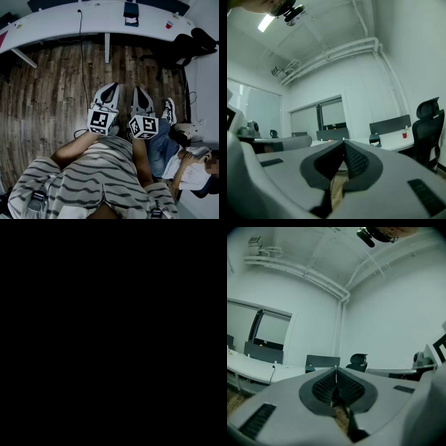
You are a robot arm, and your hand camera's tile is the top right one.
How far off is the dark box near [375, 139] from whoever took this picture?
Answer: 80cm
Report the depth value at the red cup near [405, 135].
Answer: 59cm
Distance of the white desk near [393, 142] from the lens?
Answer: 64cm
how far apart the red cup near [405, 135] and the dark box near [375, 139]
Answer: 41cm
